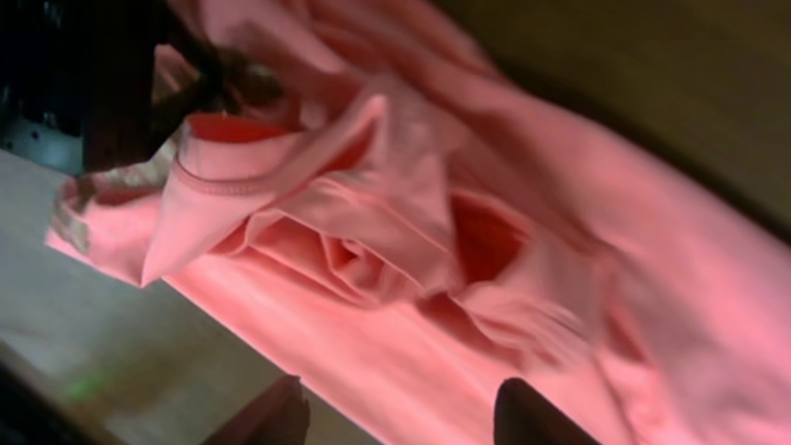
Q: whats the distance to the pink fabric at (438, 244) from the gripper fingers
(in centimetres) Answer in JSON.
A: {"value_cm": 8.7}
